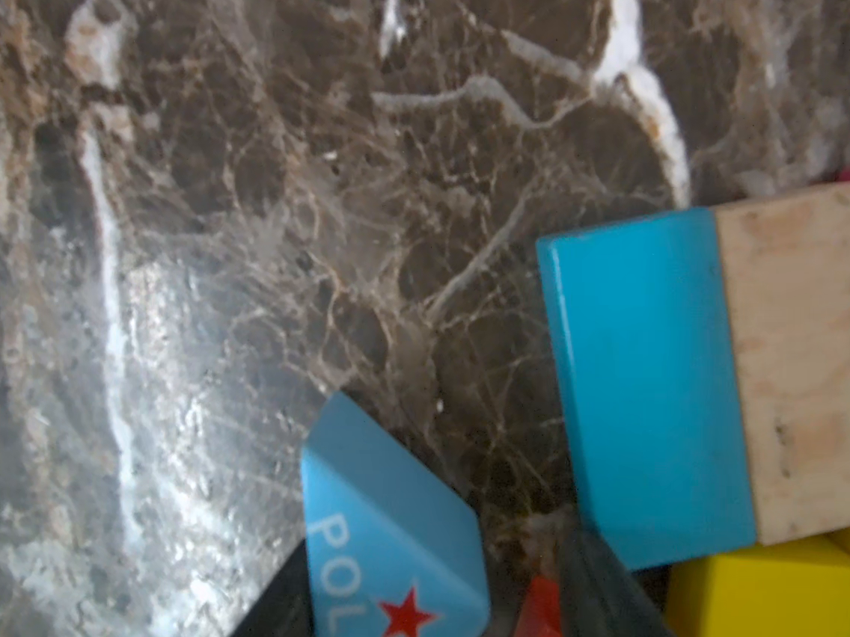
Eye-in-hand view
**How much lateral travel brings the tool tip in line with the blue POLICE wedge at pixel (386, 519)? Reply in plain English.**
The left-right offset of the blue POLICE wedge at pixel (386, 519) with respect to the end effector is 0.4 in to the left.

